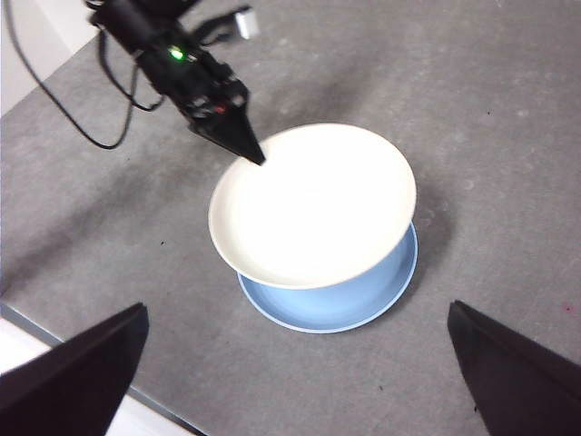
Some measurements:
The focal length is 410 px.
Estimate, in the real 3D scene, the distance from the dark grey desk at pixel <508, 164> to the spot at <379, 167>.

20.1 centimetres

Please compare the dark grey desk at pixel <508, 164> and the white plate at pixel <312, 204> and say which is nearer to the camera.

the white plate

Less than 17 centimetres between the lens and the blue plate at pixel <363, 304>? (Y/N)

N

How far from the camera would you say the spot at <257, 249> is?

39.6 centimetres

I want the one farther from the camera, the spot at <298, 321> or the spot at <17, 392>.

the spot at <298, 321>

